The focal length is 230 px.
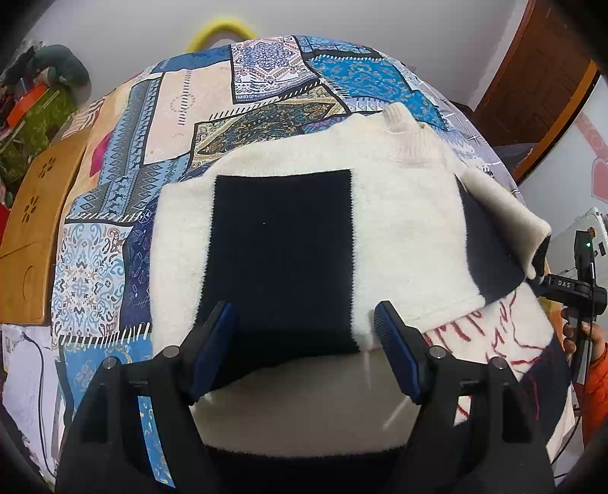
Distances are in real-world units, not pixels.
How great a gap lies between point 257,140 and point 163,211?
0.152 meters

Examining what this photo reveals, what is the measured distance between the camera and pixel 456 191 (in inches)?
6.50

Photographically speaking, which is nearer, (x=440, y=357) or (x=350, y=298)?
(x=440, y=357)

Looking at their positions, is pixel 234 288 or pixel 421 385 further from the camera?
pixel 234 288

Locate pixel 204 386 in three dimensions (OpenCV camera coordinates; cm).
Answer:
(-3.7, 5.2, 6.9)

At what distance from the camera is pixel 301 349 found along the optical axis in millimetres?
117

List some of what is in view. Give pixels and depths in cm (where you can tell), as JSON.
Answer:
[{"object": "wooden board", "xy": [34, 228]}, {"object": "patchwork bedspread", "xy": [189, 114], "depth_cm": 35.5}, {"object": "navy panel", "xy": [281, 262], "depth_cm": 15.0}, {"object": "cream sweater", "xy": [399, 228], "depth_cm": 15.6}]

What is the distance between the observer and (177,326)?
125mm

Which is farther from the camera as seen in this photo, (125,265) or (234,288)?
(125,265)

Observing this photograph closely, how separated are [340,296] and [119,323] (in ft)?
0.655

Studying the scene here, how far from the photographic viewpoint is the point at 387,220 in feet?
0.520

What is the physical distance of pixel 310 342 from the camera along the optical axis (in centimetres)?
11.9

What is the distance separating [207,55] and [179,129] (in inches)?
11.89

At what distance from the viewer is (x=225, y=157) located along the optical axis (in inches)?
7.45

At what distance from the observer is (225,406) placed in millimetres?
106

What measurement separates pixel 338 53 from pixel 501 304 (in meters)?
0.615

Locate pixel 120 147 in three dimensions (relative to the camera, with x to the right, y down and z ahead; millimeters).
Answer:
(-327, -174, 292)

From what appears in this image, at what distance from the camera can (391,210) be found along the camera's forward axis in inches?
6.36
